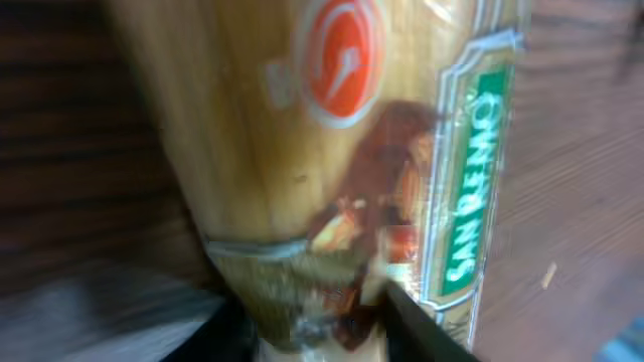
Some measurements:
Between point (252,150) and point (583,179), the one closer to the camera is point (252,150).
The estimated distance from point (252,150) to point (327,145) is 1.6 cm.
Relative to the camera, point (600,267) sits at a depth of 27.8 cm.
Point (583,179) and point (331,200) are 19.4 cm apart.
